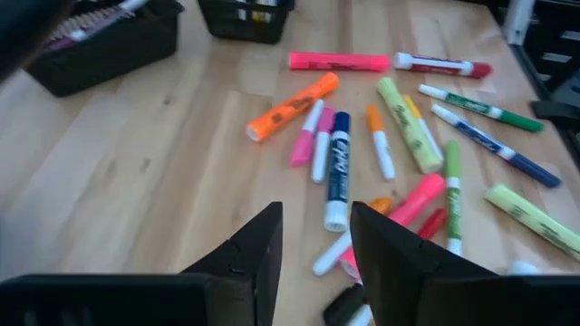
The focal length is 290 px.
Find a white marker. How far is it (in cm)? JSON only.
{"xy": [327, 118], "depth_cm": 28.2}
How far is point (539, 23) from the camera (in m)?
0.484
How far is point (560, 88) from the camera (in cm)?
57.3
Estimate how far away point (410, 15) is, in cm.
43.5
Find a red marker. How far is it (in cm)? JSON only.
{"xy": [415, 62], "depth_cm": 34.6}
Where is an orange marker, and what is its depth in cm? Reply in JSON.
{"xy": [260, 128], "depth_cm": 26.6}
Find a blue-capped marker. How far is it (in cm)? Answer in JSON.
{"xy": [508, 154], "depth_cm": 28.4}
